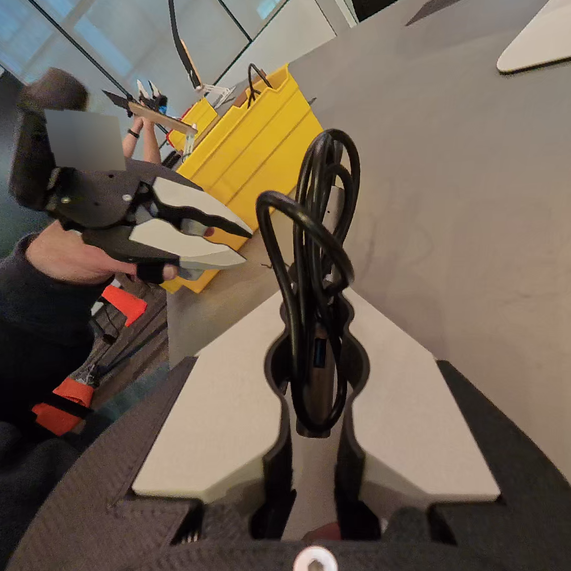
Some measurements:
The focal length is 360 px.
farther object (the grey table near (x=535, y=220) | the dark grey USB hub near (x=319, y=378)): grey table
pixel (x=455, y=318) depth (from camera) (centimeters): 18
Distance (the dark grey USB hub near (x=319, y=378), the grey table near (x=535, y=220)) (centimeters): 15
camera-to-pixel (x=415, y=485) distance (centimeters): 6
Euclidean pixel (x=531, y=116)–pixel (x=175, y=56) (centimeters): 526
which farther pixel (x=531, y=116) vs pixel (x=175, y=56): pixel (x=175, y=56)
